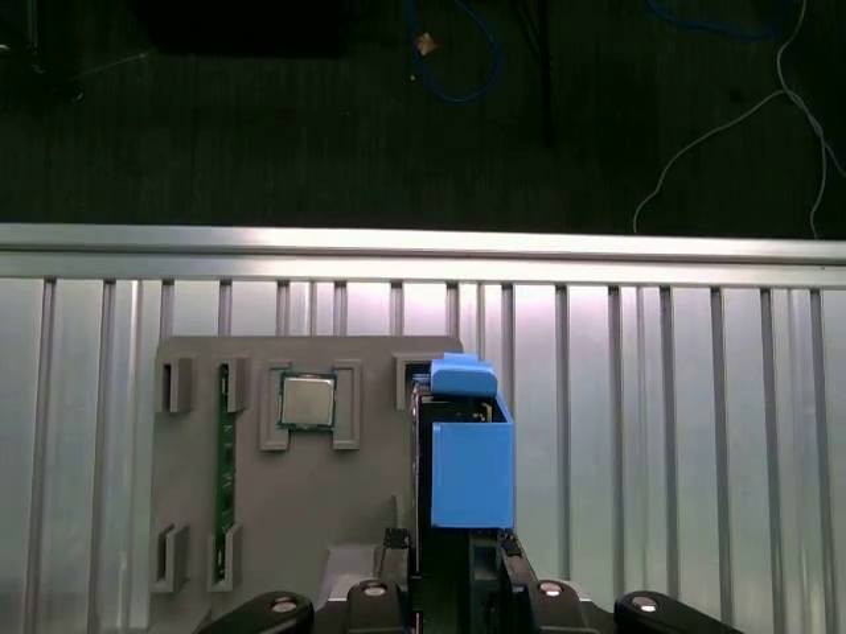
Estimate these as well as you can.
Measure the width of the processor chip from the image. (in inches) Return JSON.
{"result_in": 1.3}

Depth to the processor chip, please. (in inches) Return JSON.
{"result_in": 13.4}

